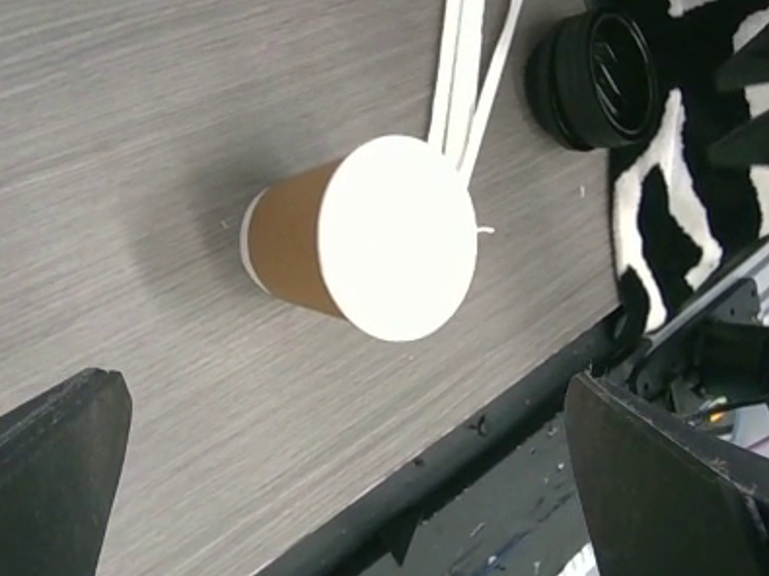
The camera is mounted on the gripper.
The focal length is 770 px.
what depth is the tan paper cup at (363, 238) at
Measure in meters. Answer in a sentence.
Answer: The depth of the tan paper cup at (363, 238) is 0.32 m.
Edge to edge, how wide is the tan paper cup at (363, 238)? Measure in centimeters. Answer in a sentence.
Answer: A gripper closing on the tan paper cup at (363, 238) needs an opening of about 10 cm.
